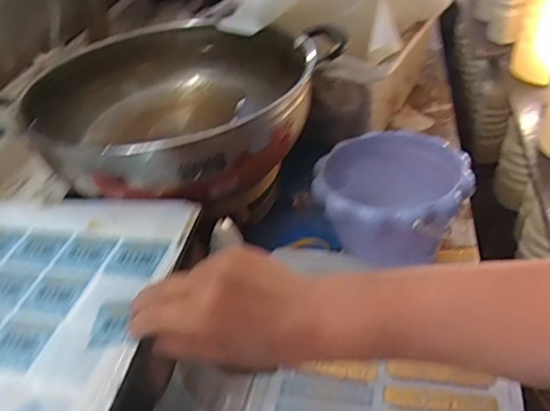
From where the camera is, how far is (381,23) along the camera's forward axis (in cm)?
71.7

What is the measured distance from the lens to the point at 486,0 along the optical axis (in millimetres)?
1159

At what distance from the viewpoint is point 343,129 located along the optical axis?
2.483 feet

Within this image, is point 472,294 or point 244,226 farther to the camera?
point 244,226

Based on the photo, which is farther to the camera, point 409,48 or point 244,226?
point 409,48

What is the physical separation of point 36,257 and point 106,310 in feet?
0.363

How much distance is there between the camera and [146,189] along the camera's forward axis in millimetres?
519

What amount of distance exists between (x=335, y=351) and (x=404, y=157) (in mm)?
296

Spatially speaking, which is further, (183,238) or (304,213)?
(304,213)

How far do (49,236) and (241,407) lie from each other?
238 mm

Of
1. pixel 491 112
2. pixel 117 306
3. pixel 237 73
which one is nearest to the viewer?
pixel 117 306

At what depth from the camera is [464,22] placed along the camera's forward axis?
1334 mm

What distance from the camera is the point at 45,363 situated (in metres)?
0.394

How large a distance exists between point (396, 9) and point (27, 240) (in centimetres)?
61.6

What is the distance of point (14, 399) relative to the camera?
1.219 feet

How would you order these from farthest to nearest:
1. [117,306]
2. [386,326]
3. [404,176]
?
1. [404,176]
2. [117,306]
3. [386,326]

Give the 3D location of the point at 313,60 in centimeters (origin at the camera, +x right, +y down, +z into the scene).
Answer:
(4.2, -15.8, 58.9)

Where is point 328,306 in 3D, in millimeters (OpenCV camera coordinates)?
(37, 70, 371)

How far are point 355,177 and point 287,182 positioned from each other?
0.565 ft

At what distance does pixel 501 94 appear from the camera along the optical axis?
1.054 meters

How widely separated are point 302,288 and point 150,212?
0.660ft

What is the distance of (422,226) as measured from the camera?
0.500 metres

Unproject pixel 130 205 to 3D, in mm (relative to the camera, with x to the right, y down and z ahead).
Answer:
(-139, 0, 523)
